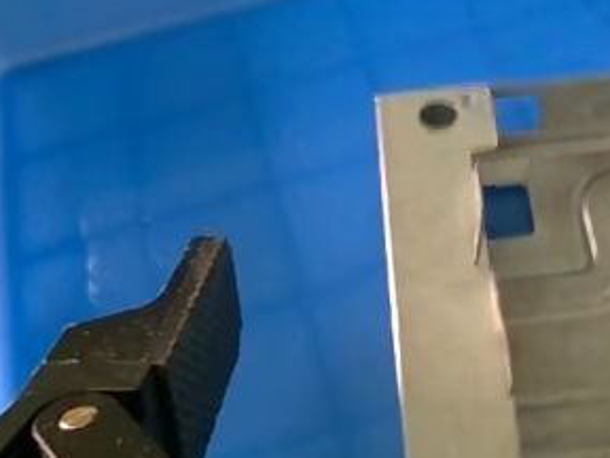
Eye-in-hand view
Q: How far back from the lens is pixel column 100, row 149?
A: That's 28.4 centimeters.
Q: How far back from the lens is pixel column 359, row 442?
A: That's 21.9 centimeters.
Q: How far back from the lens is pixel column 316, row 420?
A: That's 22.4 centimeters.
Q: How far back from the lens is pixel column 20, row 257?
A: That's 26.8 centimeters.
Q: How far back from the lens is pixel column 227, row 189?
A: That's 26.7 centimeters.
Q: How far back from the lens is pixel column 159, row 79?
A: That's 29.4 centimeters.
